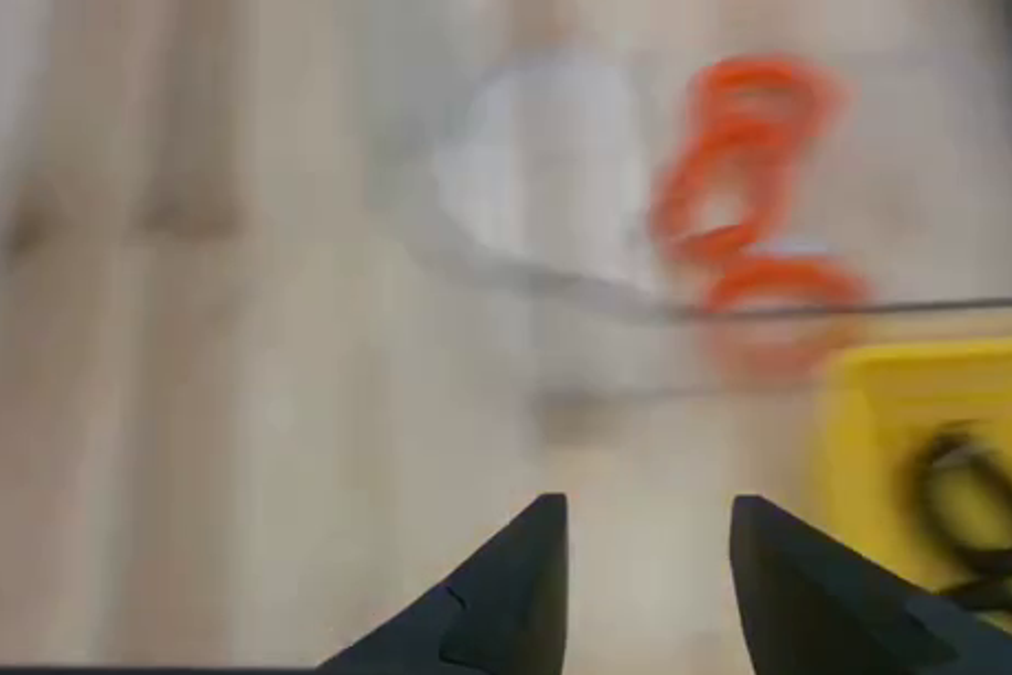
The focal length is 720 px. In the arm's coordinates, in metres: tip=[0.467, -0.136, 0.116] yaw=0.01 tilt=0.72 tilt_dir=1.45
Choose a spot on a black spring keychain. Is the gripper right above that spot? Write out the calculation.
Black spring keychain: at (955, 455)
Spot straight below the gripper: (569, 591)
Gap right in the image ≈ 0.127 m
Gap up in the image ≈ 0.045 m
Image right, in the arm's axes = (cos(yaw), sin(yaw)) = (cos(0.01), sin(0.01)) = (1.000, 0.010)
Image up, in the arm's axes = (-sin(yaw), cos(yaw)) = (-0.010, 1.000)
Move = gap right · image right + gap up · image up = 0.127 · (1.000, 0.010) + 0.045 · (-0.010, 1.000) = (0.127, 0.046) m
Goal = tip + move = (0.467, -0.136) + (0.127, 0.046) = (0.594, -0.090) m
Length of the move = √(0.127² + 0.046²) = 0.135 m
Lined up (within 0.02 m)? 0.135 ≥ 0.02, so no
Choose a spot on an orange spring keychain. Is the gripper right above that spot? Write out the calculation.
Orange spring keychain: at (768, 102)
Spot straight below the gripper: (569, 591)
Gap right in the image ≈ 0.075 m
Gap up in the image ≈ 0.187 m
Image right, in the arm's axes = (cos(yaw), sin(yaw)) = (cos(0.01), sin(0.01)) = (1.000, 0.010)
Image up, in the arm's axes = (-sin(yaw), cos(yaw)) = (-0.010, 1.000)
Move = gap right · image right + gap up · image up = 0.075 · (1.000, 0.010) + 0.187 · (-0.010, 1.000) = (0.073, 0.188) m
Goal = tip + move = (0.467, -0.136) + (0.073, 0.188) = (0.540, 0.052) m
Length of the move = √(0.073² + 0.188²) = 0.202 m
Lined up (within 0.02 m)? 0.202 ≥ 0.02, so no
